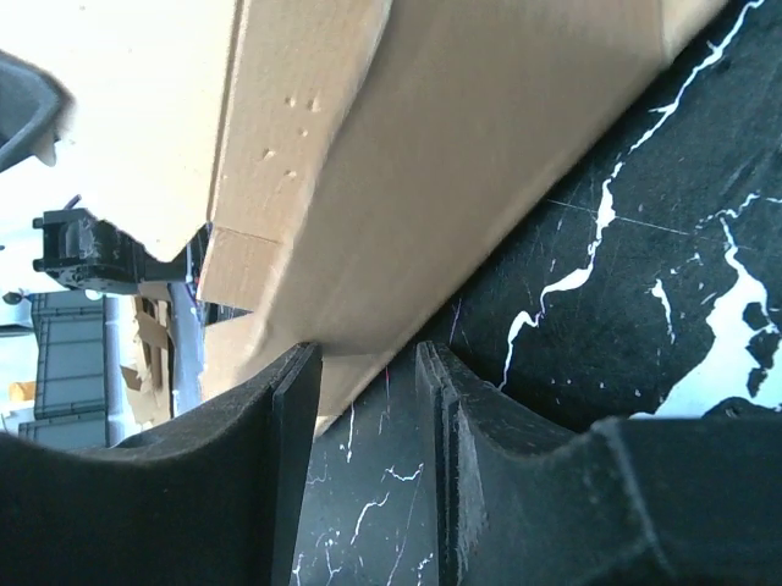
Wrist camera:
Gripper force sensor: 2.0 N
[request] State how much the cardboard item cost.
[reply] Can't tell from the photo.
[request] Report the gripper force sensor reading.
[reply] 2.0 N
[request] Give the straight-line distance between the box at (403, 158) and the tool tip. Reply in plain English.
[reply] The straight-line distance between the gripper tips and the box at (403, 158) is 6.8 centimeters.
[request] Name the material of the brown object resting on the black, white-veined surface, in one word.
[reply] Cardboard
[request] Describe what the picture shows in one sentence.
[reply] A gripper's two dark jaws are in front of a brown cardboard object on a black surface with white marble-like veins, with more clutter in the background.
